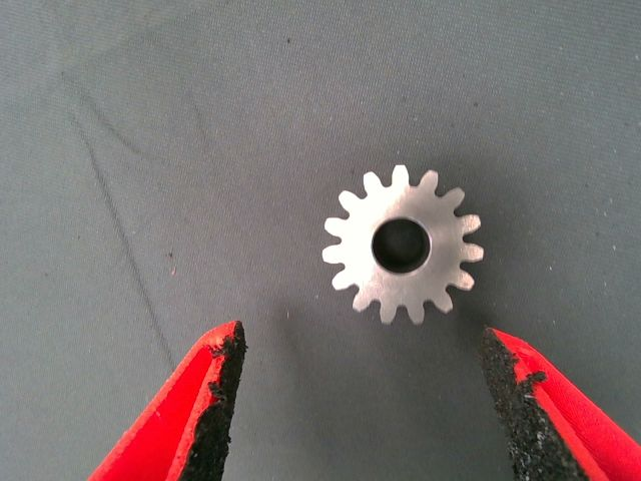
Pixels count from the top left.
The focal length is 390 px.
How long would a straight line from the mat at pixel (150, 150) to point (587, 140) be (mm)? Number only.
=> 138
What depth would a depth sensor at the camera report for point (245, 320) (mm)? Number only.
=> 131
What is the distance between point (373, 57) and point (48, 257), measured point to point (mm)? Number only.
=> 134
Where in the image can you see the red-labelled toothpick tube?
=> not in this picture
